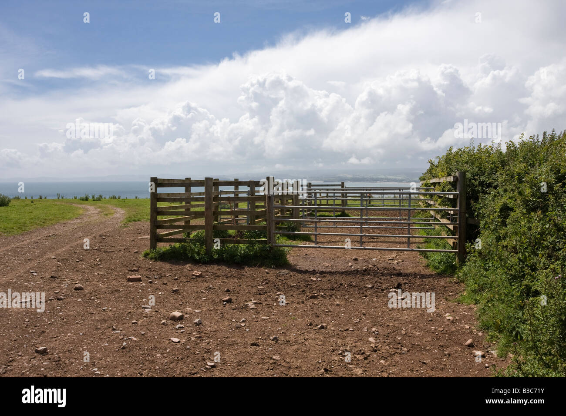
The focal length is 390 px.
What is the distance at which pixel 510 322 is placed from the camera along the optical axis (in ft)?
15.5

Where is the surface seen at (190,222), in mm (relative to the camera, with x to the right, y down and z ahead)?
(-3208, 508, 13469)

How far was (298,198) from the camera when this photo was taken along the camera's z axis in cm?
1653

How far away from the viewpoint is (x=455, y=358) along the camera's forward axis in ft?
14.6

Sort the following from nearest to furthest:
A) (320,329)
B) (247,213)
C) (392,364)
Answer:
1. (392,364)
2. (320,329)
3. (247,213)

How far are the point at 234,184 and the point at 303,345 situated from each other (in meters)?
7.21

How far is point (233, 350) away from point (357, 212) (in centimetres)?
1826

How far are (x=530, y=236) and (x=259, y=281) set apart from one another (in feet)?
15.8

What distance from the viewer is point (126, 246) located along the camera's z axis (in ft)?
37.2

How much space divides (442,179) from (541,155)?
4165 millimetres

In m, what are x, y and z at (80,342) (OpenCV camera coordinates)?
(-2.52, 1.67, 4.80)

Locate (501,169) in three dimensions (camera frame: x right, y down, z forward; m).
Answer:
(3.64, -0.64, 6.45)

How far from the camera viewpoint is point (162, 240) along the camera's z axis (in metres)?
10.2

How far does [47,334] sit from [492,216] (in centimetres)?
669

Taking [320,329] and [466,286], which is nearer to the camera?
[320,329]

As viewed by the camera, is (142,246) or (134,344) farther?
(142,246)

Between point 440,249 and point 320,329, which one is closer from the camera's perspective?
point 320,329

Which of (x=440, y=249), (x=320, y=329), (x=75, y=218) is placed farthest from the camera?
(x=75, y=218)

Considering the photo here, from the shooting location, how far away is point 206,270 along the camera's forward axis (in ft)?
28.3

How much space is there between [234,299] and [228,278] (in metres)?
1.33

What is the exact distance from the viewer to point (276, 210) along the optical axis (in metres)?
15.1

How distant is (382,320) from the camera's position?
5.72 m

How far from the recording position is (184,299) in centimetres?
673
